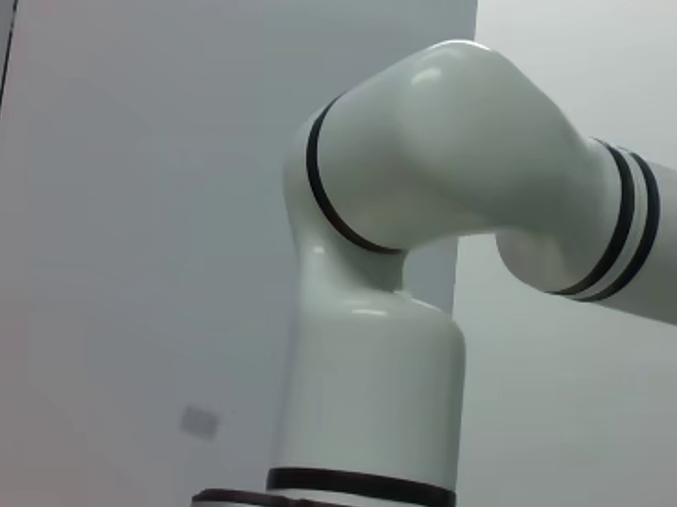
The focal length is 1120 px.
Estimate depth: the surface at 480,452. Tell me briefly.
I'd estimate 254.7 cm.

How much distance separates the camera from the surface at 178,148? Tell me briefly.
Approximately 93.9 cm.

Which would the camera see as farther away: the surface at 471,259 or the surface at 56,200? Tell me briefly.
My answer is the surface at 471,259.

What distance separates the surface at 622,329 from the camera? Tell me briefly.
Estimated at 260.2 cm.

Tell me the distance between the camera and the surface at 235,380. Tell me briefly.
The surface at 235,380 sits about 91.9 cm away.

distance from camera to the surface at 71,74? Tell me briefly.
The surface at 71,74 sits about 94.1 cm away.

